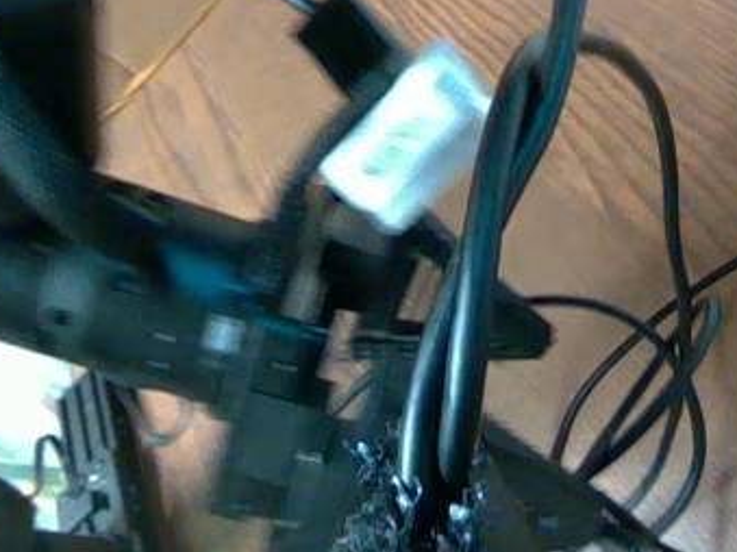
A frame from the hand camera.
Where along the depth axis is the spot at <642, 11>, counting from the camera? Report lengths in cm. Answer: approx. 44.7 centimetres
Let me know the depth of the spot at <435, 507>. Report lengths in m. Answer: approx. 0.082 metres
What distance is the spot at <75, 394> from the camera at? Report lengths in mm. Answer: approx. 628 millimetres
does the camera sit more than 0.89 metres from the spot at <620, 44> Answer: no
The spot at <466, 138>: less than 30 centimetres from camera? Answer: yes
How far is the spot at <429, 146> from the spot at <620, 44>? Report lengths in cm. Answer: approx. 34.0 centimetres
